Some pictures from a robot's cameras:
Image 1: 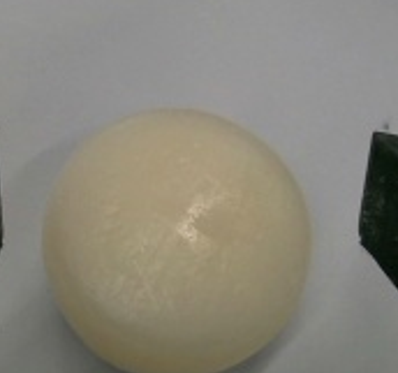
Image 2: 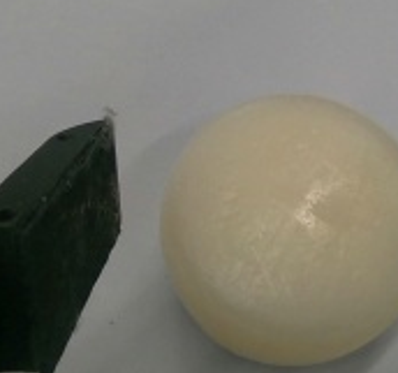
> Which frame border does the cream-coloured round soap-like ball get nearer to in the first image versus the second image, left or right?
Left
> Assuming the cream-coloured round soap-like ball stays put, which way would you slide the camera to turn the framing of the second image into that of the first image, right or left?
Right
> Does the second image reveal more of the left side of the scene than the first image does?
Yes
